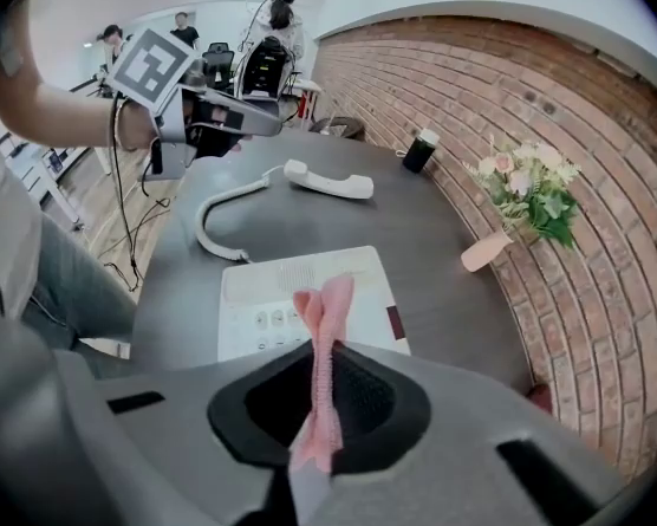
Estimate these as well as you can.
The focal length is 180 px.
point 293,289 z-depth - 0.207 metres
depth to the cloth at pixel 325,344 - 0.102 metres
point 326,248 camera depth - 0.305 metres
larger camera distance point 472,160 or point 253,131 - Point 472,160
